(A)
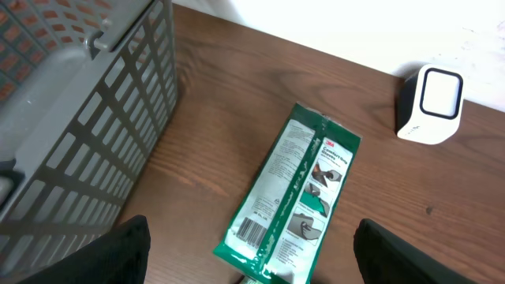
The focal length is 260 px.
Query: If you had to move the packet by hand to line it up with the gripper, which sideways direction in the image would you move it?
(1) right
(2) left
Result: (2) left
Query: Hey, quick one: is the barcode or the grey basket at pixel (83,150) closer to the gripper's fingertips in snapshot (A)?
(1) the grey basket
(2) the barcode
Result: (1) the grey basket
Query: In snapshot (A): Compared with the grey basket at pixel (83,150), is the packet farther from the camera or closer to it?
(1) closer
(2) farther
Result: (2) farther
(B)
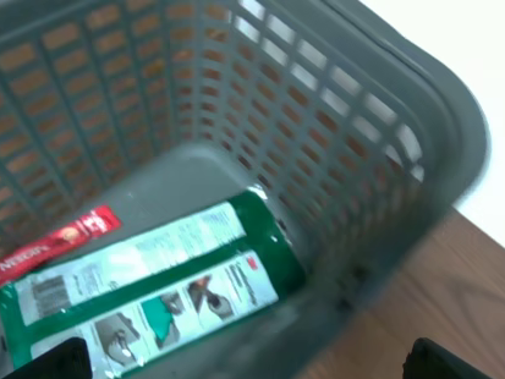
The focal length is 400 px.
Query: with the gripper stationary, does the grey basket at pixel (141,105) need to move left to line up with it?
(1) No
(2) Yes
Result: (1) No
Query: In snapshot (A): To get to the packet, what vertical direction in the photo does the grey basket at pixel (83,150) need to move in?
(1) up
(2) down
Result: (2) down
